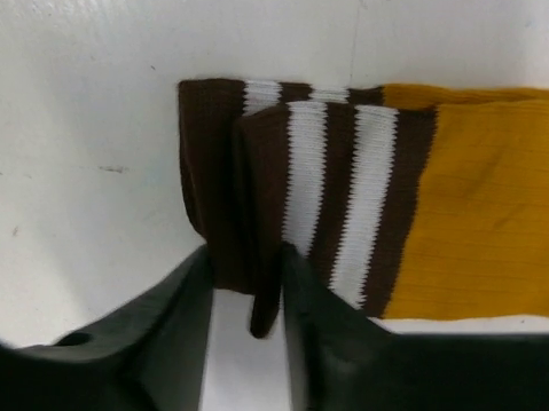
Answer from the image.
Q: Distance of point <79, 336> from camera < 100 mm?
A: yes
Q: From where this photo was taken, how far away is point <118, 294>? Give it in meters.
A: 0.157 m
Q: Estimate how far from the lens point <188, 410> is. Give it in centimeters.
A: 10.3 cm
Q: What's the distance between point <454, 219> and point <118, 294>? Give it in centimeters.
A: 11.7 cm
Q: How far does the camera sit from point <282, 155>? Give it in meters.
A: 0.130 m
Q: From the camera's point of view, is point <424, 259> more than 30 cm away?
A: no
